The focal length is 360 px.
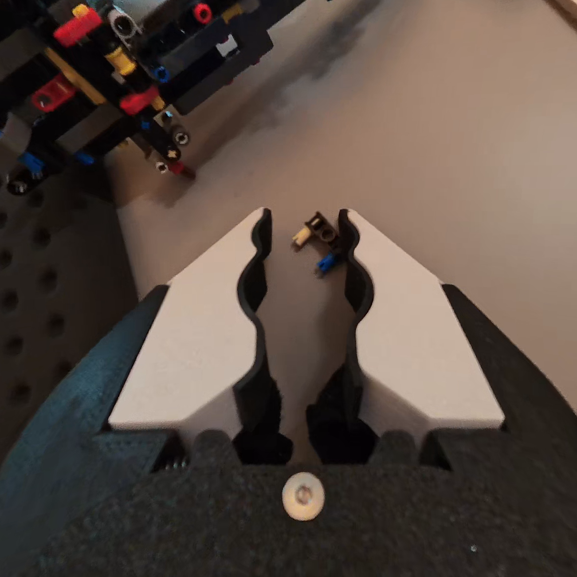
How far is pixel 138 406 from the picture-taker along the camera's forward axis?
70 mm

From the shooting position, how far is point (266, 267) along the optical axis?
16.1 centimetres

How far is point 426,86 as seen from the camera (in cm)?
14.6

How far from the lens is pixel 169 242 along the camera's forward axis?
0.585 ft

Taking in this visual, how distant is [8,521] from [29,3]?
138 mm

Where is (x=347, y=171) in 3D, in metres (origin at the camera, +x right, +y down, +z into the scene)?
(0.027, -0.053, 0.153)

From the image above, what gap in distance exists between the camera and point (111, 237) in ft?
0.585

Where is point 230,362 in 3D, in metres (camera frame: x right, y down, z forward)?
(-0.011, 0.014, 0.077)

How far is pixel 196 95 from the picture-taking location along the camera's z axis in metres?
0.144

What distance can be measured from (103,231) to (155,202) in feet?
0.091

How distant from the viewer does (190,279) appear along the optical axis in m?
0.098

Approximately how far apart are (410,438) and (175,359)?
0.048m

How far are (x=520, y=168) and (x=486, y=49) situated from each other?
0.057 meters

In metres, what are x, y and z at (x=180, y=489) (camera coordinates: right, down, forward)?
(-0.015, 0.028, 0.055)

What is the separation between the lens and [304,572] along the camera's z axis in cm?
4.7

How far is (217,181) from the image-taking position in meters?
0.174
